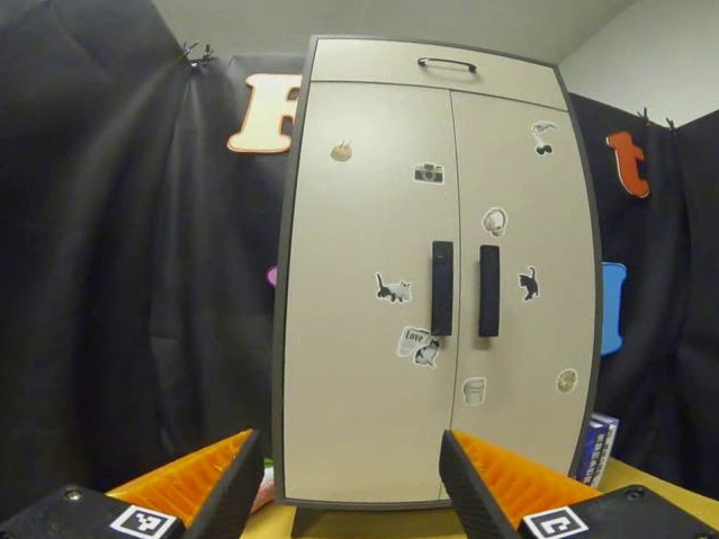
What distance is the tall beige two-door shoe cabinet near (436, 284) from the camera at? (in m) It's roughly 0.493 meters from the lens.
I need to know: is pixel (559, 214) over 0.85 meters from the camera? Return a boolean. false
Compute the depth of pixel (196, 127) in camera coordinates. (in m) Roughly 0.866 meters.
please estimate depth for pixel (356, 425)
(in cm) It's roughly 47.5 centimeters from the lens.
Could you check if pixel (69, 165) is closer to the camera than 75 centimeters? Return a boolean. true
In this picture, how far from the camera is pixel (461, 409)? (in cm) The camera is 48.3 centimeters from pixel (461, 409).
